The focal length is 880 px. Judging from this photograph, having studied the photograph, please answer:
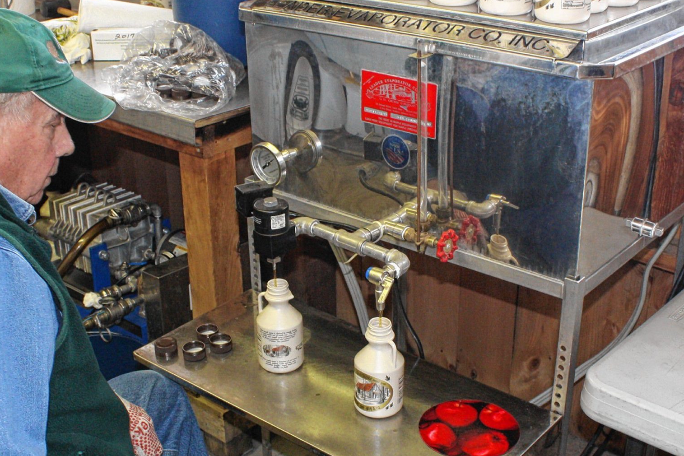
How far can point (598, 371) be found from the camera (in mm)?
1297

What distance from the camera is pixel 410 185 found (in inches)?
58.6

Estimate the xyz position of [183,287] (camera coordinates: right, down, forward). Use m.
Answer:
(-0.41, 0.15, 2.25)

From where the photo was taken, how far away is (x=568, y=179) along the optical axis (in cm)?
130

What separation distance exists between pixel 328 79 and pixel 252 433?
1.17m

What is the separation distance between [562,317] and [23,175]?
33.0 inches

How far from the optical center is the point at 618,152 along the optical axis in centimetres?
136

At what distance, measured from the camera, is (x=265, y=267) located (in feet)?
7.61

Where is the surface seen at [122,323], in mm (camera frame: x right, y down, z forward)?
(-610, 267, 2426)

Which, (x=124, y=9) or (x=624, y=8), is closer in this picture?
(x=624, y=8)

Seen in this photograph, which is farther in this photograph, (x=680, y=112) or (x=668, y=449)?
(x=680, y=112)

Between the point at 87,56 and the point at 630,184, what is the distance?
1556 millimetres

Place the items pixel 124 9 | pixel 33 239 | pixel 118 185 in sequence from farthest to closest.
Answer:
pixel 118 185 → pixel 124 9 → pixel 33 239

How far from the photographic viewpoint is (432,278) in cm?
231

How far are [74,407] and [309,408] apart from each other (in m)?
0.44

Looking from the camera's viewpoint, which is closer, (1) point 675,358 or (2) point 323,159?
(1) point 675,358

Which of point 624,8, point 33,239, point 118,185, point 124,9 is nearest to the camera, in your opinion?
point 33,239

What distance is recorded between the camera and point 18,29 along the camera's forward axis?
47.2 inches

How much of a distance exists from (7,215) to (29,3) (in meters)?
1.87

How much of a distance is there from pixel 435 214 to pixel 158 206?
1.26 meters

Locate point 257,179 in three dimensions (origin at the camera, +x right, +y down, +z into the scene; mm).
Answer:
(-169, -96, 1755)

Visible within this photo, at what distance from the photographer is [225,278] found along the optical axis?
6.89 ft

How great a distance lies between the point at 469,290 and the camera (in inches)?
88.6
